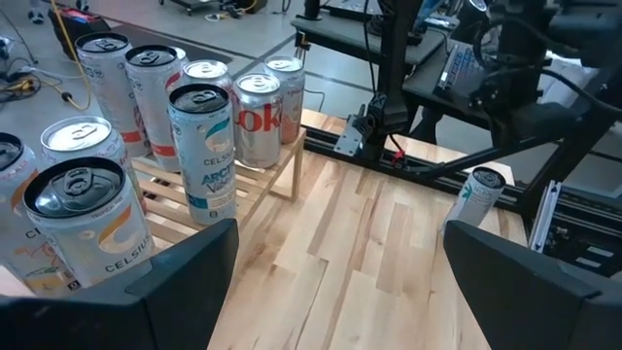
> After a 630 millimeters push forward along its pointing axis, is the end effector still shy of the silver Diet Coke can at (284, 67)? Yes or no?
No
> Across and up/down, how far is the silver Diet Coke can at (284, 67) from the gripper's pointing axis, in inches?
Go 2.1 inches to the left and 2.0 inches up.
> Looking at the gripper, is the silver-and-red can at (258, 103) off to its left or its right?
Pretty sure it's left.
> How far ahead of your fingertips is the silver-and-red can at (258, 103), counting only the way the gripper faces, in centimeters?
That'd be 29.6 centimeters.
